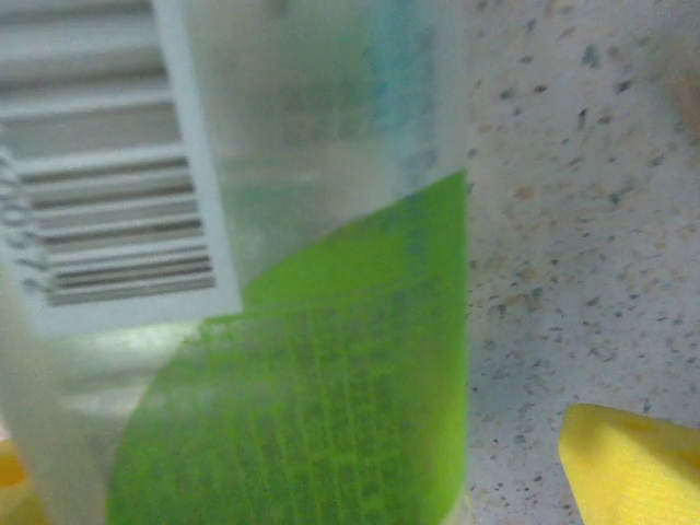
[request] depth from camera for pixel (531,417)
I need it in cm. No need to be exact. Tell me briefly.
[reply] It's about 12 cm away.
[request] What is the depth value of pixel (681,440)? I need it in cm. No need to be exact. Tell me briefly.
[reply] Its depth is about 7 cm.
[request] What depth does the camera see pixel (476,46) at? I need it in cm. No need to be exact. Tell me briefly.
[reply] Somewhere near 8 cm.
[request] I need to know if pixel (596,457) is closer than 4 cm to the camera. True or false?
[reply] False
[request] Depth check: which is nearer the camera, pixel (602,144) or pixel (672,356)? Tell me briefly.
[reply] Pixel (602,144) is closer to the camera.
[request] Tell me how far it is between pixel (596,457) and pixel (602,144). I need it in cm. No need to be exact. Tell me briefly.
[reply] roughly 6 cm
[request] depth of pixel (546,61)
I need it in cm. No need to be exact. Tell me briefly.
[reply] I'd say 8 cm.
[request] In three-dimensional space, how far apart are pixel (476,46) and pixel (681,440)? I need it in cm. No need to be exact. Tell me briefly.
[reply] They're about 8 cm apart.
